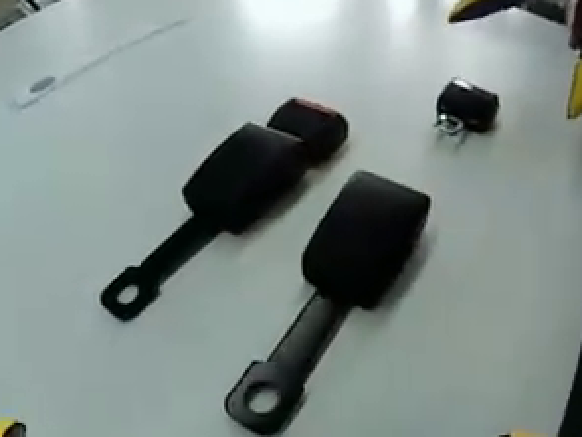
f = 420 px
The range from the camera to the spot at pixel 416,10 is 22.4 inches.
The segment joining the spot at pixel 248,271 and the spot at pixel 54,78 has a length of 15.2 inches.
In the comparison between the spot at pixel 56,145 and the spot at pixel 212,362, the closer to the camera is the spot at pixel 212,362.
Seen from the camera, the spot at pixel 248,271 lies at a depth of 8.6 inches.
As for the spot at pixel 54,78 and the spot at pixel 349,265, the farther away is the spot at pixel 54,78.
As the crow flies, the spot at pixel 416,10 to the spot at pixel 254,200 is 19.5 inches.
The spot at pixel 254,200 has a depth from the camera of 9.7 inches.
